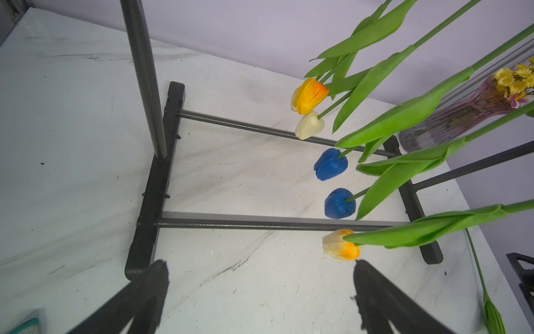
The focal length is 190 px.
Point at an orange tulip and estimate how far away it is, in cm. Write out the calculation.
Position in the image: (310, 94)
Edge pixels: (298, 88), (316, 106)
Span in pixels = √((316 - 298)² + (106 - 88)²) = 25 px
Real span ≈ 3.3 cm
Distance from the camera = focal length × real span / span in pixels = 190 × 3.3 / 25 = 25.1 cm
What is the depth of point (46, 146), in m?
0.270
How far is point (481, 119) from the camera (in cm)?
44.6
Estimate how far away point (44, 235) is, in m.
0.232
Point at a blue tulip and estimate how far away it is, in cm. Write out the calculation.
Position in the image: (338, 209)
Edge pixels: (340, 188), (340, 218)
Span in pixels = 218 - 188 = 30 px
Real span ≈ 3.8 cm
Distance from the camera = focal length × real span / span in pixels = 190 × 3.8 / 30 = 24.1 cm
